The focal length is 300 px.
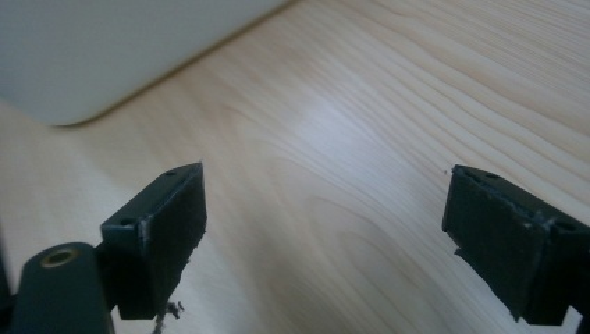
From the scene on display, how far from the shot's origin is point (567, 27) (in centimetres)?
17.4

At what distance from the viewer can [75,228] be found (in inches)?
5.77

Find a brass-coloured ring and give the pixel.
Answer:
(60, 256)

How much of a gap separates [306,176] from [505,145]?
95 mm

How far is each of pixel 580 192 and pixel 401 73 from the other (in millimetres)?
98

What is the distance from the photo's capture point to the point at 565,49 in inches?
6.53

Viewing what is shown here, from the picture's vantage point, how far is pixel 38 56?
0.139 m

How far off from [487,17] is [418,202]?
0.137m

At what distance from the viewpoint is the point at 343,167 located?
5.73 inches

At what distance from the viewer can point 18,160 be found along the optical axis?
17.2cm

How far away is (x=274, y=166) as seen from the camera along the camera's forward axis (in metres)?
0.150

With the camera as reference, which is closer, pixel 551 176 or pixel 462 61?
pixel 551 176

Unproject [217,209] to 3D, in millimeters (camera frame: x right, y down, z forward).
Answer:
(-36, 20, 143)

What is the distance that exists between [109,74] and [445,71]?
0.611ft

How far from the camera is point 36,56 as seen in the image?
13.9cm

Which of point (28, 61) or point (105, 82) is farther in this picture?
point (105, 82)

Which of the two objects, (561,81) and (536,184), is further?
(561,81)

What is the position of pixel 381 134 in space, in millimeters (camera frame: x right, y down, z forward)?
(44, -16, 152)
